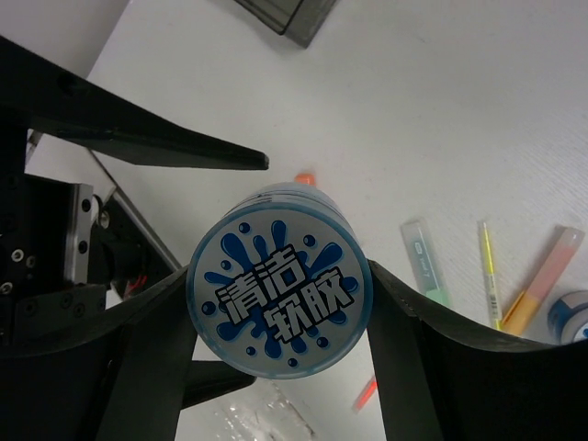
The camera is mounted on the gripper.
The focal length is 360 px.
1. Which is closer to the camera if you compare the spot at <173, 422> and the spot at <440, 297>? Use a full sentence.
Between the spot at <173, 422> and the spot at <440, 297>, the one closer to the camera is the spot at <173, 422>.
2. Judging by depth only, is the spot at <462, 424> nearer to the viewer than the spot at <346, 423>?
Yep
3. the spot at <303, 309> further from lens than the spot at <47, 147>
Nope
